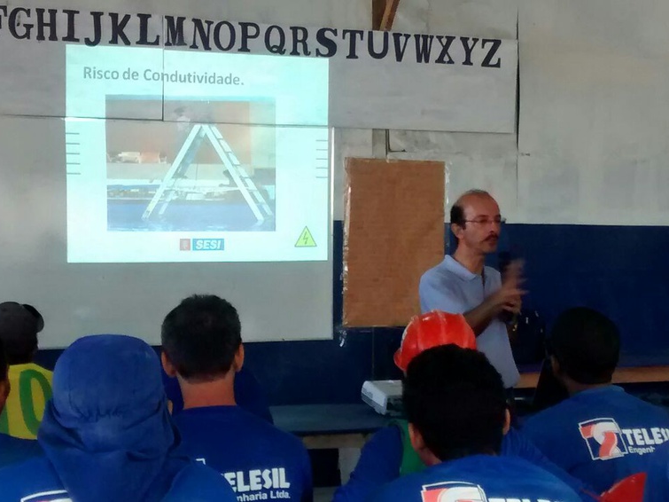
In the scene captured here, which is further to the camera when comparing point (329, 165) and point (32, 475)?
point (329, 165)

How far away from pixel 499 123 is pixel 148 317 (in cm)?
213

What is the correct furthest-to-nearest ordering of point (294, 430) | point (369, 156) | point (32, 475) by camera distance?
1. point (369, 156)
2. point (294, 430)
3. point (32, 475)

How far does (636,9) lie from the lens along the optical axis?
430 cm

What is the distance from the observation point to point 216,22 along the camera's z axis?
3657 mm

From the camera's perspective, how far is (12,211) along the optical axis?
11.4ft

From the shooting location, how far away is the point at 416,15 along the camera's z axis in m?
4.01

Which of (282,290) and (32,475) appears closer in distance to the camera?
(32,475)

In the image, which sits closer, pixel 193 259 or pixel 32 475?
pixel 32 475

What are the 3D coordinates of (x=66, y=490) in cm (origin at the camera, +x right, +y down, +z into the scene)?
(-40, 35, 110)

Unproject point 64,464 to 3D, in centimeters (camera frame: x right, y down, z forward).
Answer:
(-40, 31, 110)

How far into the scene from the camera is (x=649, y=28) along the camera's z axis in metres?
4.32

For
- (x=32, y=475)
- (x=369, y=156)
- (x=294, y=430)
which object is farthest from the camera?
(x=369, y=156)

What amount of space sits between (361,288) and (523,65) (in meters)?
1.55

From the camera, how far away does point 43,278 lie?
11.5 ft

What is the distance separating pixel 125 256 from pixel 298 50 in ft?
4.40

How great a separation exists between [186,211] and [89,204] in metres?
0.46

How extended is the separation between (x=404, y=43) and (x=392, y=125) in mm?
438

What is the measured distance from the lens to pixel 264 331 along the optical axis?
3793 millimetres

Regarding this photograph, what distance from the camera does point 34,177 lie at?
3482 mm

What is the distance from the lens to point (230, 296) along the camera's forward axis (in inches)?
147

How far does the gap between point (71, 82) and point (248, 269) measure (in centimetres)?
122

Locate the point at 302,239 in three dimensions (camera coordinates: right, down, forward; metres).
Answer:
(-0.16, -0.06, 3.81)
